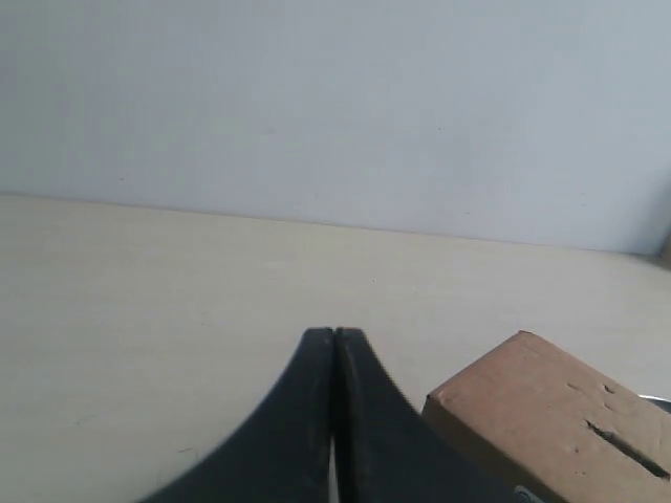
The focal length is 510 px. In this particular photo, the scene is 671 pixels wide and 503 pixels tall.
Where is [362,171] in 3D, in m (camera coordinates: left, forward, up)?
(-0.039, 0.698, 0.077)

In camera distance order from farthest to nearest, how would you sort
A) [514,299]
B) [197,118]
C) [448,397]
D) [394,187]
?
[394,187]
[514,299]
[197,118]
[448,397]

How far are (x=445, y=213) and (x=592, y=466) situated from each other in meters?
0.533

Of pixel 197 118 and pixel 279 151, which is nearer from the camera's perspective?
pixel 197 118

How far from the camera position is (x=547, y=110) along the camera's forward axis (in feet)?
2.383

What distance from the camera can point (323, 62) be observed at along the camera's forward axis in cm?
61.1

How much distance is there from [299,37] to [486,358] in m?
0.424

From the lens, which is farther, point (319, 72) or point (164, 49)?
point (319, 72)

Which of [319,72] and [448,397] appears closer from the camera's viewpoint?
[448,397]

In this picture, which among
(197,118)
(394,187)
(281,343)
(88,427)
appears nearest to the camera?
(88,427)

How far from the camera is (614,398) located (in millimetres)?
316

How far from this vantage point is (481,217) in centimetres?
79.1

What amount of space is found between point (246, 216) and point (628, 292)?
0.557 metres

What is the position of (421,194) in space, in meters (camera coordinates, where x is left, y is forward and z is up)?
(-0.128, 0.742, 0.049)

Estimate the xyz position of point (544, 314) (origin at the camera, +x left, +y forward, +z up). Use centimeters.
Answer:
(-25.6, 62.8, -10.5)

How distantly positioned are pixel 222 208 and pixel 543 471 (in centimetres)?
51.0

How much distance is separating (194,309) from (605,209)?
0.691m

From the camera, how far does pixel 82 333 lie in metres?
0.415

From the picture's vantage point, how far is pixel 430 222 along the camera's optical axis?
77.1 centimetres

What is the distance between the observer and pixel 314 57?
60.5 centimetres

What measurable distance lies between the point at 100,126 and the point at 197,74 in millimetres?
124

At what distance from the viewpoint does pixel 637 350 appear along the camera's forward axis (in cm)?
60.2

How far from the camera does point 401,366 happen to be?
1.543 feet
